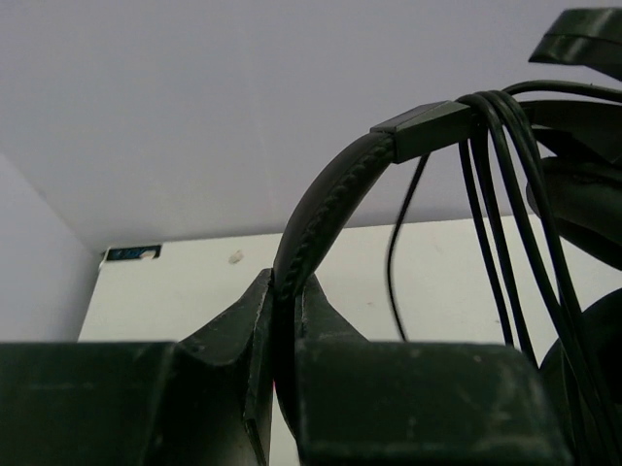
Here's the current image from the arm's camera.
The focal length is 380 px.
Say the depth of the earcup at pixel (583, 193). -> 0.123 m
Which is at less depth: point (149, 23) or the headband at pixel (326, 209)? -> the headband at pixel (326, 209)
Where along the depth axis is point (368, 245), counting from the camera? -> 0.728 m
